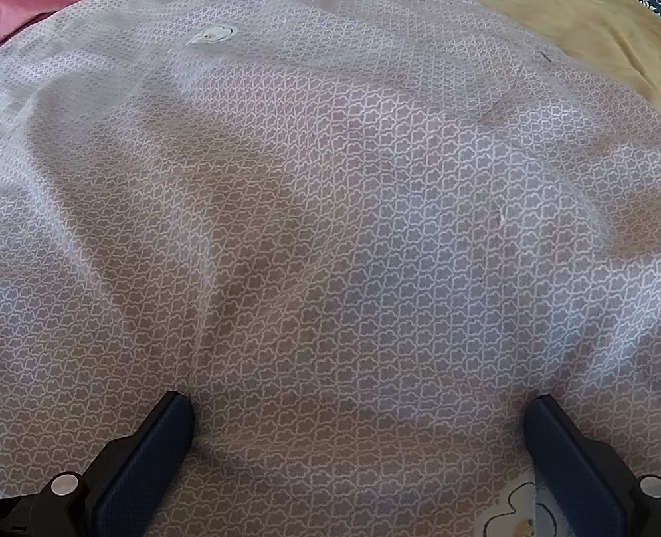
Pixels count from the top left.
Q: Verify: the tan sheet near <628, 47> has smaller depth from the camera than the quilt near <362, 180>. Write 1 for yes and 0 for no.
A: 0
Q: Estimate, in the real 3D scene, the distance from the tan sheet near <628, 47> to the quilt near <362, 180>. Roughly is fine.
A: ~33 cm
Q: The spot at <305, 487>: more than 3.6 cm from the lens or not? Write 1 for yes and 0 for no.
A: 1
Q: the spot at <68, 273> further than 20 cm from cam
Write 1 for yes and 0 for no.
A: 0
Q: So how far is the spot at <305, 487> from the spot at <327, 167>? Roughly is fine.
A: Roughly 9 cm in a straight line.
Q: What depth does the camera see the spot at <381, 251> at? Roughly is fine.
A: Approximately 10 cm.
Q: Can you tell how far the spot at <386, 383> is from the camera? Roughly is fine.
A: It's 9 cm away.
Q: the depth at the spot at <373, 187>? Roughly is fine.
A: Around 11 cm.
